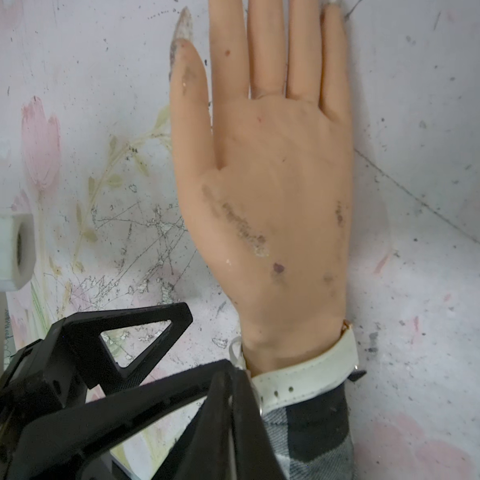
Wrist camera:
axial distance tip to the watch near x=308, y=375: 2.1 cm
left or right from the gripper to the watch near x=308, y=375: right
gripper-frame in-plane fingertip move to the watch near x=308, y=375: right 3.6 cm, then down 2.1 cm
